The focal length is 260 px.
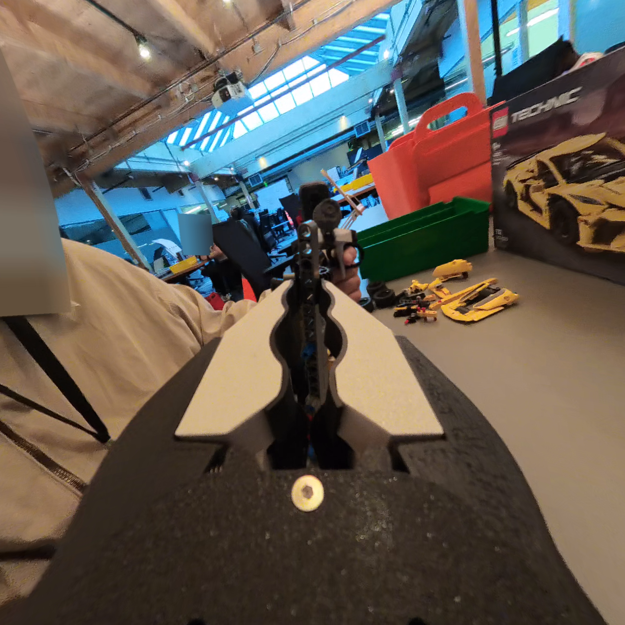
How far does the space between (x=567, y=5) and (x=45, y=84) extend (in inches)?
285.12

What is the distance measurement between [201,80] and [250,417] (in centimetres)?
583.8

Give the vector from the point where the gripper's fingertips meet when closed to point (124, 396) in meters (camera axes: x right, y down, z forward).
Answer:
(-0.244, 0.125, 0.189)

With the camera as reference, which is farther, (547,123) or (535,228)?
(535,228)

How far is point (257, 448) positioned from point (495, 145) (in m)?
0.640

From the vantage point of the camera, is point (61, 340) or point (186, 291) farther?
point (186, 291)

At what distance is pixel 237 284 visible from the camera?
3951 mm

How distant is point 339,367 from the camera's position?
0.082 metres

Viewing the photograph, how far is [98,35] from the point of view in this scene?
311.3 cm

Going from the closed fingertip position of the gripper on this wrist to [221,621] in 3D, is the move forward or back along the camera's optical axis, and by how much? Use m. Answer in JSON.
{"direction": "back", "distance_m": 0.116}

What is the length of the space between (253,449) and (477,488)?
5.1 centimetres

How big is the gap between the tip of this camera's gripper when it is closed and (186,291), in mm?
461

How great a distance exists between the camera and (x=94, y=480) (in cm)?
5.5

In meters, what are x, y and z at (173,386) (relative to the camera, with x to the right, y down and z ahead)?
(-0.040, 0.022, 0.076)

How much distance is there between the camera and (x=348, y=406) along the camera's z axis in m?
0.070

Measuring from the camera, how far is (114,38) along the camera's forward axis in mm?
3224

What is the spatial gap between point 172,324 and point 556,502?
494 mm

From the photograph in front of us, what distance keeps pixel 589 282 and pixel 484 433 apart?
47.8 cm

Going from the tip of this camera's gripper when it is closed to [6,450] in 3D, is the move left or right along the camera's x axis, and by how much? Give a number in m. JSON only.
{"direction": "left", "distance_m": 0.290}

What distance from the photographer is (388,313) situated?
20.03 inches

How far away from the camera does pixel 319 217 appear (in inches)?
9.86

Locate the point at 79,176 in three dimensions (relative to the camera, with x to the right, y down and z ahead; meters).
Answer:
(-4.346, -2.530, 4.893)

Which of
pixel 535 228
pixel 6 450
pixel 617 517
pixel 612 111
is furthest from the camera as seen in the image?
pixel 535 228

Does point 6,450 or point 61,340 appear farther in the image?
point 61,340

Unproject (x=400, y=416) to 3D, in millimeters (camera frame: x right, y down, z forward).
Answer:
(23, 27, 68)

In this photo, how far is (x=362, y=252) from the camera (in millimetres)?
368

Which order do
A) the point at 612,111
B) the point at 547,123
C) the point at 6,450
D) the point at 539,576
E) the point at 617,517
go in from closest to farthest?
the point at 539,576 < the point at 617,517 < the point at 6,450 < the point at 612,111 < the point at 547,123
